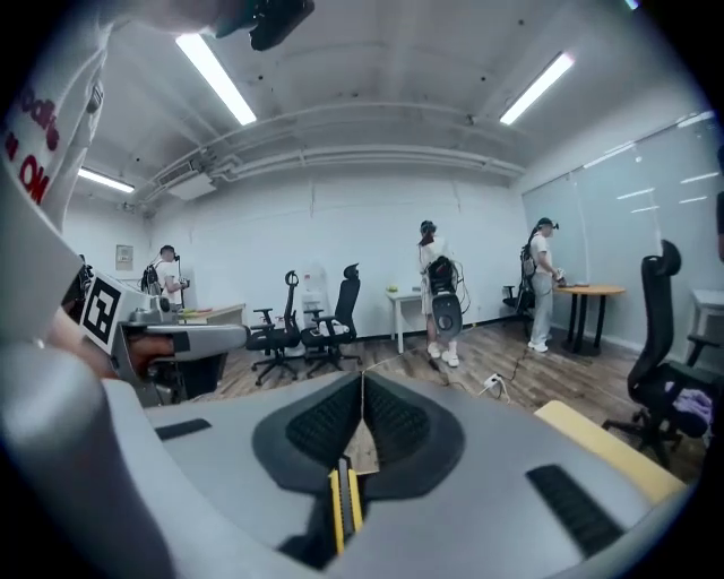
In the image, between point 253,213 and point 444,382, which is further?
point 253,213

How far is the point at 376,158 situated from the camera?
80.98 inches

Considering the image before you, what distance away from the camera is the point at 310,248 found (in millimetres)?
2463

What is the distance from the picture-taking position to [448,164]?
2.086 meters

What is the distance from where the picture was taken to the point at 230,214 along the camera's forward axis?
95.17 inches

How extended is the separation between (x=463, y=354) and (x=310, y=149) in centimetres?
320.0

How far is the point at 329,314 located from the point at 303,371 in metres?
0.926

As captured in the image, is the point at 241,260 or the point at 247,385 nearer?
the point at 247,385

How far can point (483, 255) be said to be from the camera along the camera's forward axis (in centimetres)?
246.9

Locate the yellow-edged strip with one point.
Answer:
(343, 498)

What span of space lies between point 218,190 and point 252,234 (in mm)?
1319

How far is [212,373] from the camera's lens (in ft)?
0.454

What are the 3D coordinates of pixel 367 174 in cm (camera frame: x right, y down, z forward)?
(7.0, -178.7, 243.6)

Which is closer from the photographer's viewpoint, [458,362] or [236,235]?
[458,362]

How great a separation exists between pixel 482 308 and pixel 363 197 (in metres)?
2.658

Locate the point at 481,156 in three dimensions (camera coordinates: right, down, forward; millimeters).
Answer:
(1763, -1937, 1862)

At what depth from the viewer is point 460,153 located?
1854mm

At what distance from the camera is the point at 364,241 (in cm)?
247.2
